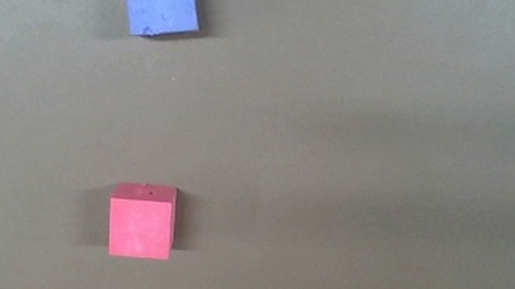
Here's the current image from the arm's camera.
Does dragging the purple-blue cube @ [160, 0] rightward take it away from the middle of the image? No
Tearing strips off a print of this image starting at its top, which of the pinkish-red cube @ [141, 222] or the purple-blue cube @ [160, 0] is torn away first? The purple-blue cube
If the image were flipped top to bottom before planning, on which side, right or left, would the purple-blue cube @ [160, 0] appear? Left
